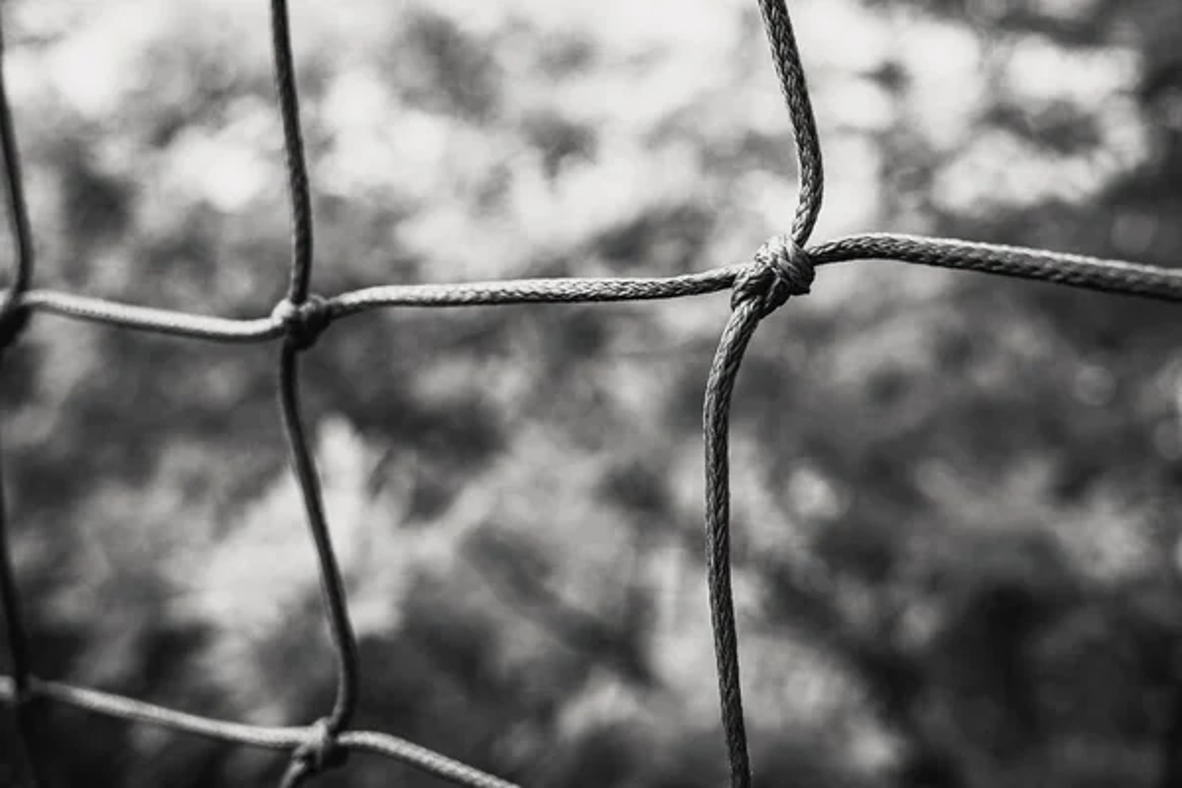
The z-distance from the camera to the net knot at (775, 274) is 10 in.
